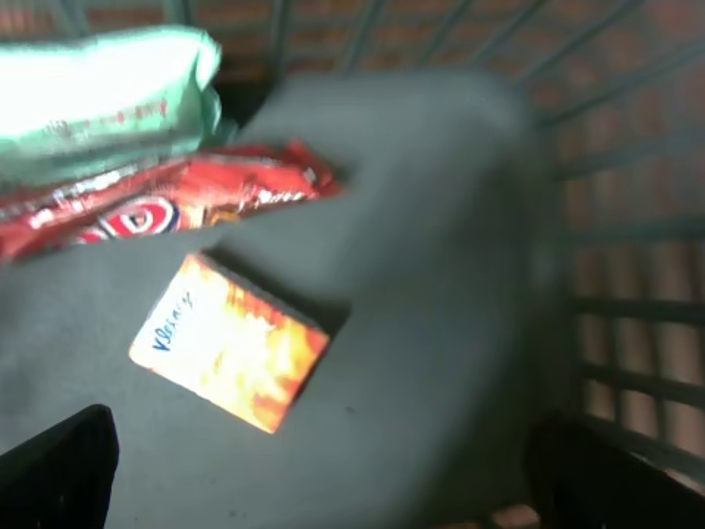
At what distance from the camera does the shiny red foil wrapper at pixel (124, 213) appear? 204 mm.
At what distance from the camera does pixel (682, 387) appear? 214 mm.
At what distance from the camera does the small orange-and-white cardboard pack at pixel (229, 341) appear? 203 mm.
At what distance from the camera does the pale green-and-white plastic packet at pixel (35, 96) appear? 149 mm.
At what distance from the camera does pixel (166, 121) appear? 176 mm.
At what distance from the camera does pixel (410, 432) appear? 254 mm.
